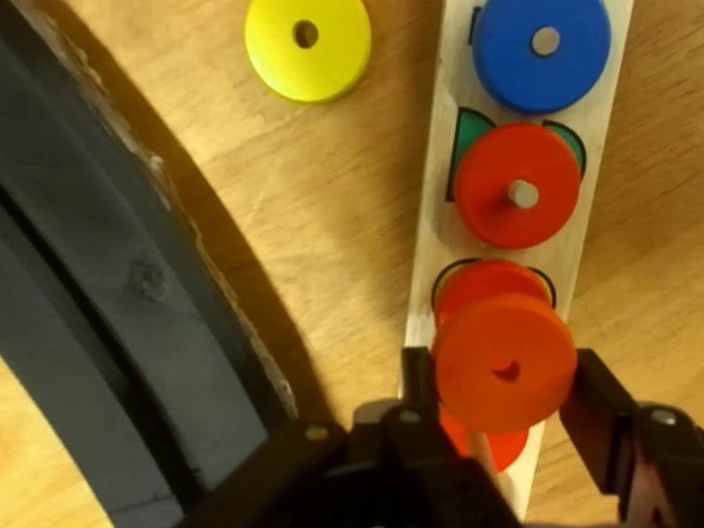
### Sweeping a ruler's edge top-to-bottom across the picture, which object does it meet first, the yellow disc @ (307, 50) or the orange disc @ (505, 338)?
The yellow disc

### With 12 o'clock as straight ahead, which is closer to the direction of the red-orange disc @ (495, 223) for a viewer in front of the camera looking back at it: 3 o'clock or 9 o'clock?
9 o'clock

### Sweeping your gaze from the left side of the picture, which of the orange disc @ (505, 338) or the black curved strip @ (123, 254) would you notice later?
The orange disc

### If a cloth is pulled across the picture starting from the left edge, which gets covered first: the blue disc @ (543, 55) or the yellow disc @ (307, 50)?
The yellow disc

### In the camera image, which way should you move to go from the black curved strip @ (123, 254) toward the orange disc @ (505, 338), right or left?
Right

